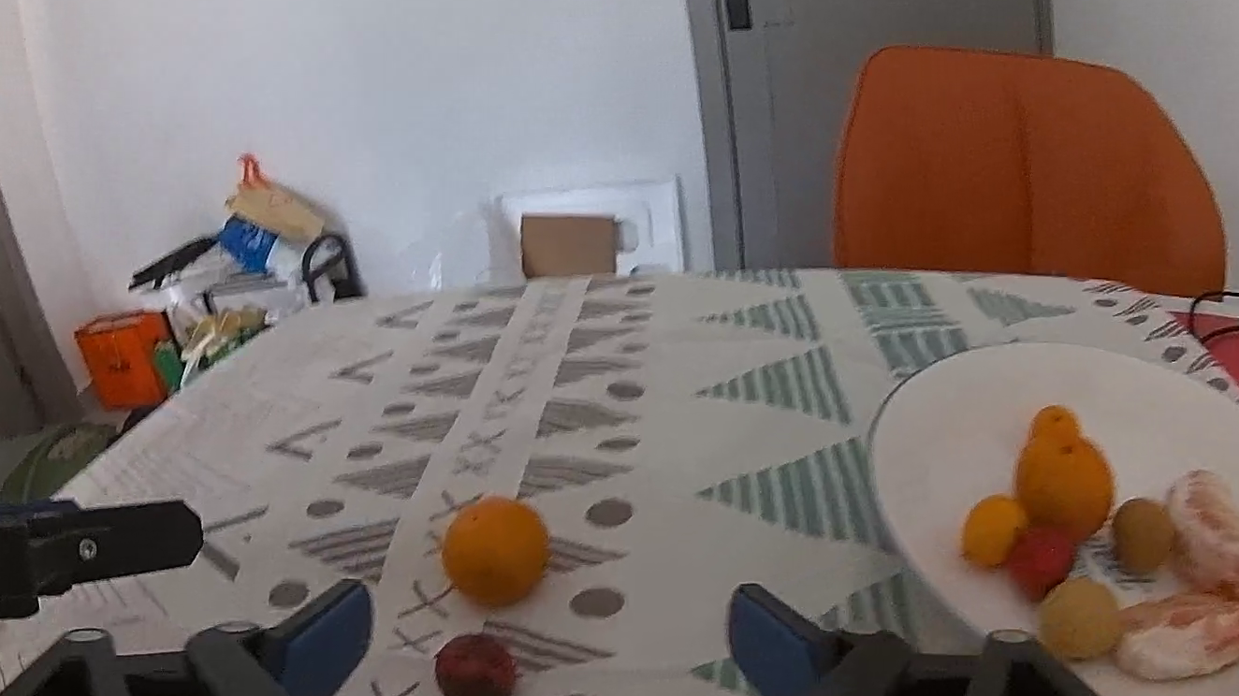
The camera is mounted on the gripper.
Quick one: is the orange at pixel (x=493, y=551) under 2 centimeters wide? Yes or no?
no

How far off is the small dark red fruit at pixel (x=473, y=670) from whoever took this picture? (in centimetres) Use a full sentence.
From the viewpoint of this photo, the small dark red fruit at pixel (x=473, y=670) is 20.0 centimeters away.

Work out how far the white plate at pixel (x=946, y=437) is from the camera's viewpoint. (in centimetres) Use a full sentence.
The white plate at pixel (x=946, y=437) sits 24.0 centimeters from the camera.

